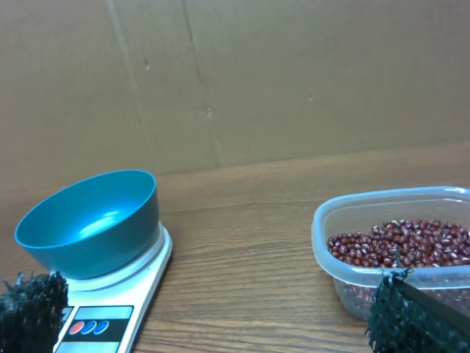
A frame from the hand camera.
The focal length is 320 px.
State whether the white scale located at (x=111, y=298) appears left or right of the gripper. I'm going with left.
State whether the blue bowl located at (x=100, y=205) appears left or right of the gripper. I'm going with left.
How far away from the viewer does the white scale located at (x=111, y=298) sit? I'd say 13.5 inches.
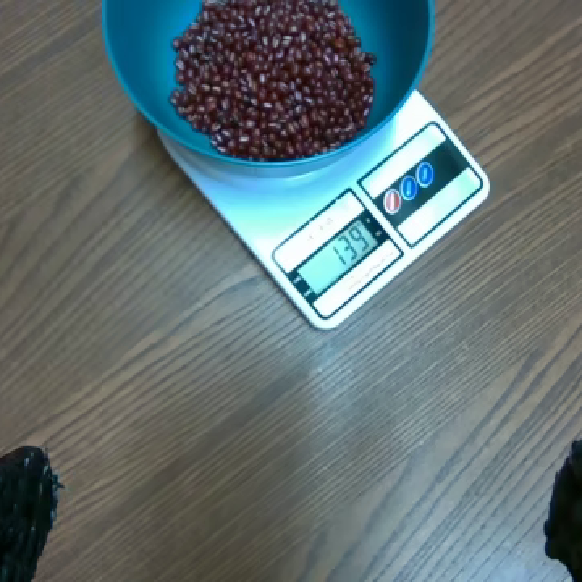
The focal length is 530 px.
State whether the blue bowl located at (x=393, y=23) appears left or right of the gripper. I'm going with right.
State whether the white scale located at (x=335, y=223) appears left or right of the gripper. I'm going with right.
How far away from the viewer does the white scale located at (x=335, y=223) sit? I'd say 13.2 inches.
